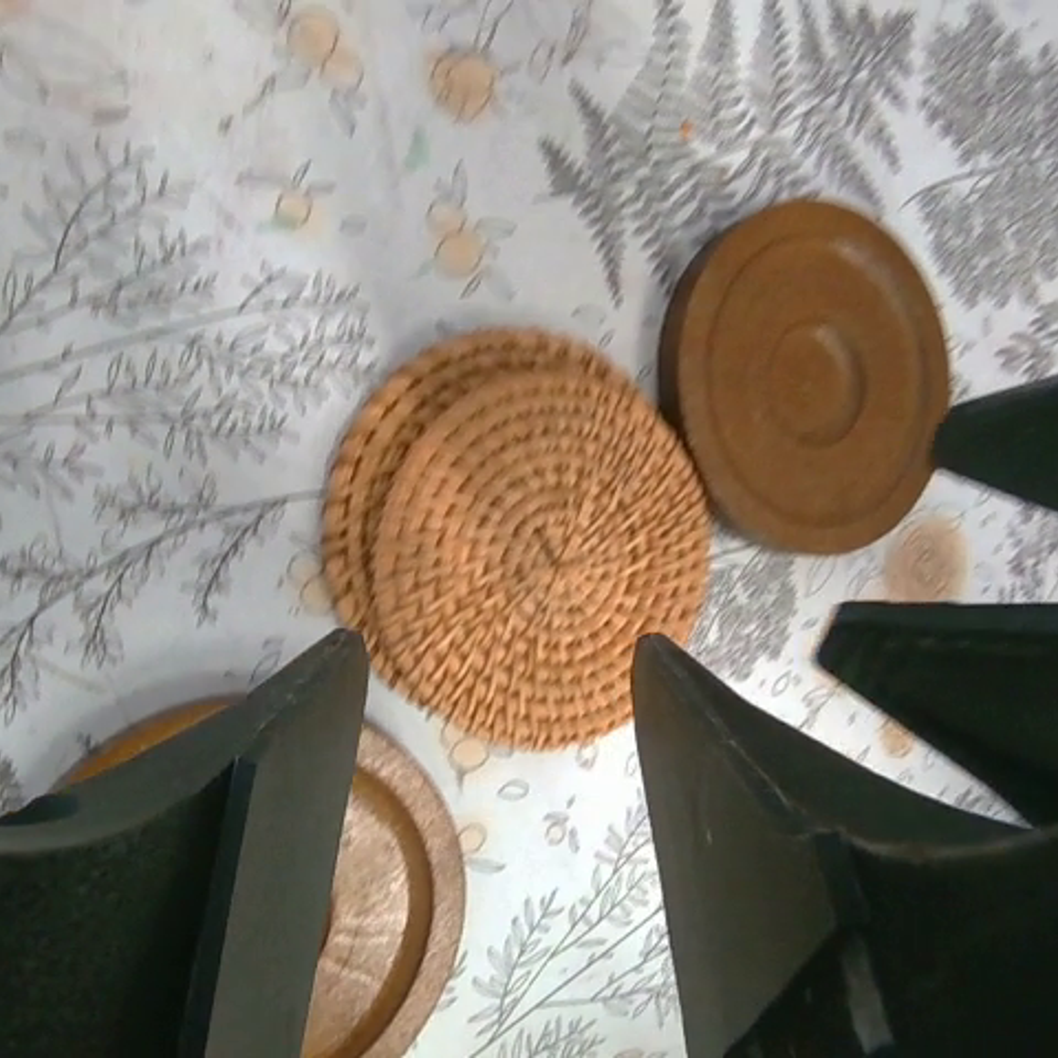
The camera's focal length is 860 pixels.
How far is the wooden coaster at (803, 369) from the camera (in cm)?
27.2
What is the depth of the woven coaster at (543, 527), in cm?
22.5
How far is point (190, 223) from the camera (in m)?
0.196
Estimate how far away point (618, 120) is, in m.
0.241
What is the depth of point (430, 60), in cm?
21.7
